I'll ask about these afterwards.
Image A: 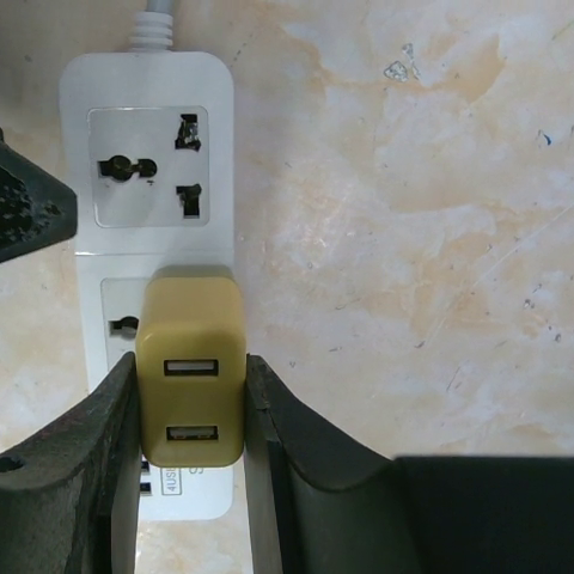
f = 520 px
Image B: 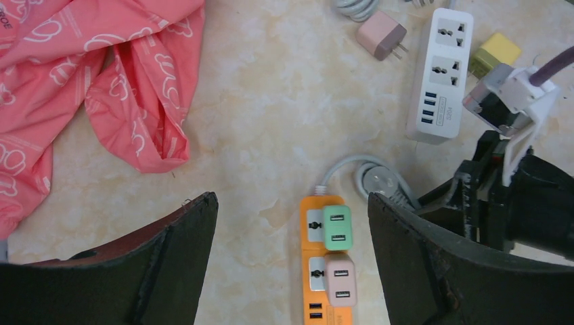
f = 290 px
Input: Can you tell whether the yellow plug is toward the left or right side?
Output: right
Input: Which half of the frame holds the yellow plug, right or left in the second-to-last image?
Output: left
